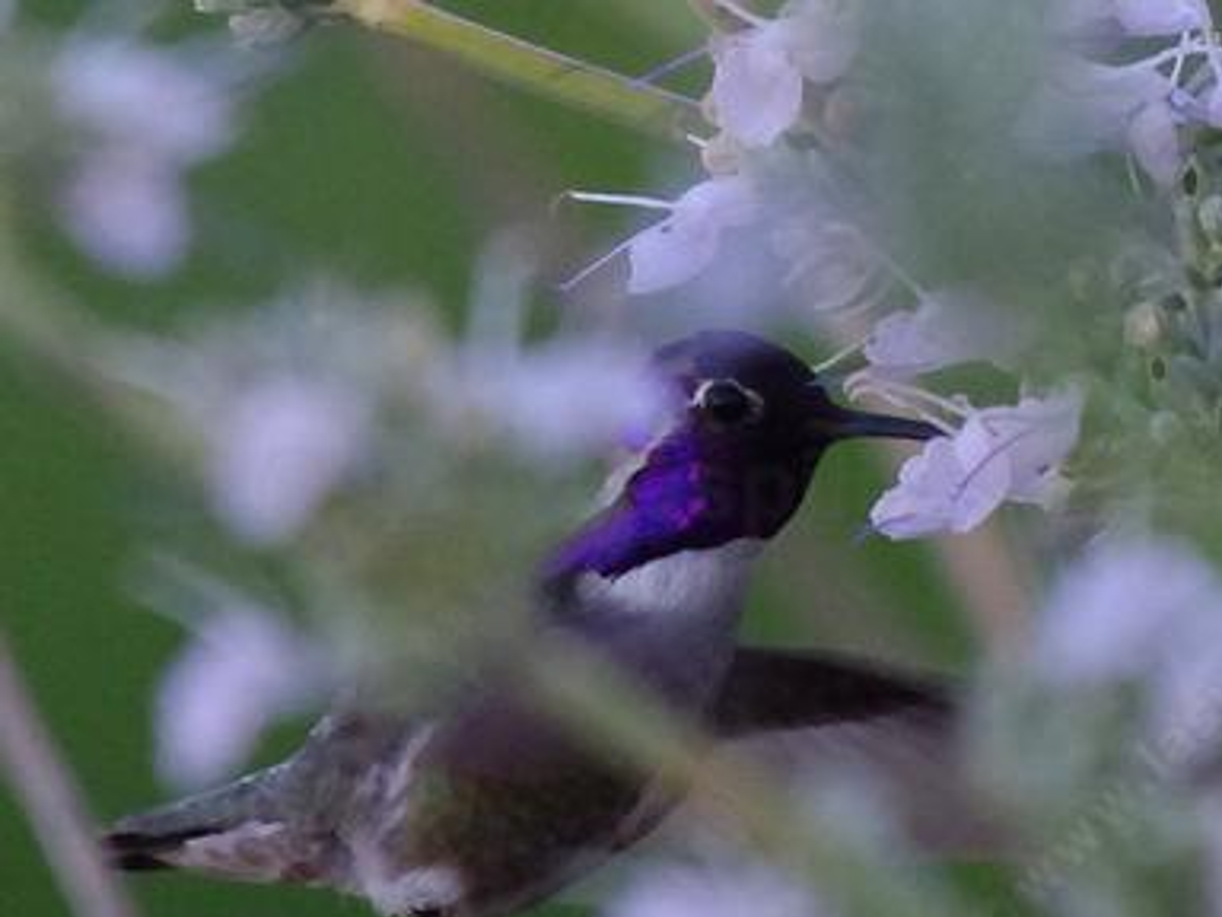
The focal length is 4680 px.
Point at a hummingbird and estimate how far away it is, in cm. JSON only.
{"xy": [606, 600], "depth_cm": 41.1}
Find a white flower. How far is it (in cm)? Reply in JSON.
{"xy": [1166, 641], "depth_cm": 30.7}
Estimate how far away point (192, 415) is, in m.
0.281
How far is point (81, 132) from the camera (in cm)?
31.4
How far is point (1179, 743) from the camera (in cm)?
30.7
